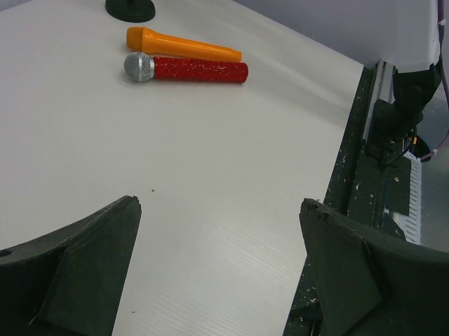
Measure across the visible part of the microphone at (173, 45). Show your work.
Actual span ≈ 22.8 cm
Edge pixels: (127, 36), (240, 60)
Span in the image = √((240 − 127)² + (60 − 36)²) = 116 px
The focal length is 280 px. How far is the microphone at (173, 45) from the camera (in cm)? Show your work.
Depth = focal length × actual span ÷ span in the image = 280 × 22.8 ÷ 116 = 55.0 cm
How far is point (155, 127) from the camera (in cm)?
45.3
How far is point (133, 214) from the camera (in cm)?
14.0
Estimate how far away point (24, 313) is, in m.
0.064
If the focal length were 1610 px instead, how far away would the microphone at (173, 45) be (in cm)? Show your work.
Depth = focal length × actual span ÷ span in the image = 1610 × 22.8 ÷ 116 = 316.4 cm
